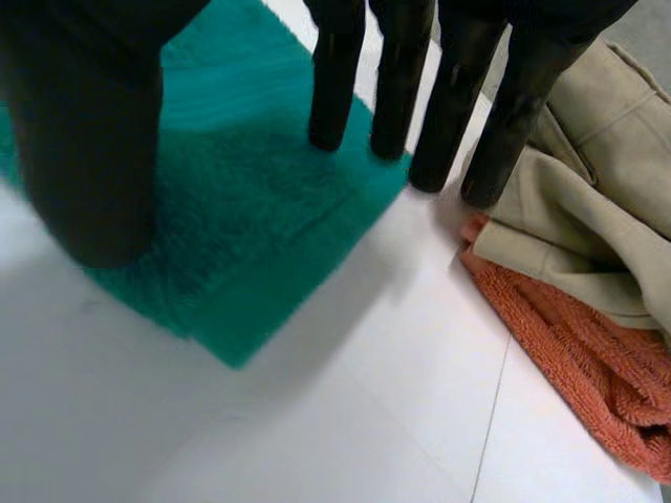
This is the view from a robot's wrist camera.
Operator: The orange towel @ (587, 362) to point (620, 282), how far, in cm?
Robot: 6.1 cm
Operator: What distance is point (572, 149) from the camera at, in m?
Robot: 0.191 m
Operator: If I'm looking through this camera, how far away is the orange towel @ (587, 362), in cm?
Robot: 22.2 cm
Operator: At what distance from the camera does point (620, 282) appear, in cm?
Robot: 18.3 cm
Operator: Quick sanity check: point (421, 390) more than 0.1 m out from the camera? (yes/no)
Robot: yes
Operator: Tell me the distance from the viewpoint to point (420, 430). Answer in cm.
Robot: 15.6 cm
